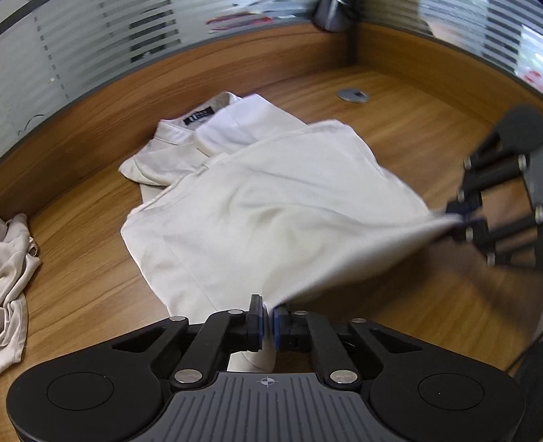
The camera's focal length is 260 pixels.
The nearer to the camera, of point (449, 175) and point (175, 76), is point (449, 175).
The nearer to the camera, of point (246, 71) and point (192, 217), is point (192, 217).
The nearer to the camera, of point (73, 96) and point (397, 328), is point (397, 328).
